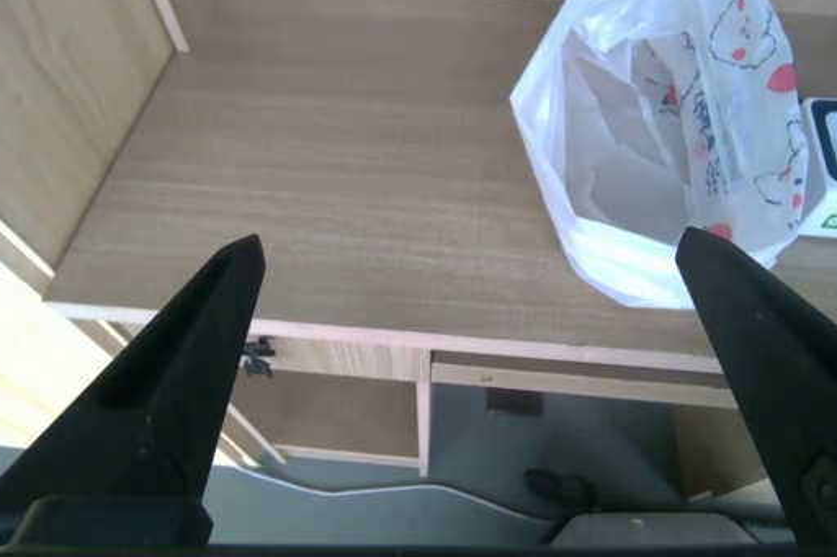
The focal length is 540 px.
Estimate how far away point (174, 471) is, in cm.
8.6
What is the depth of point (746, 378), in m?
0.10
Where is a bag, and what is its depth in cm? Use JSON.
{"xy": [672, 133], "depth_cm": 51.9}
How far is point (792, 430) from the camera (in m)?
0.09
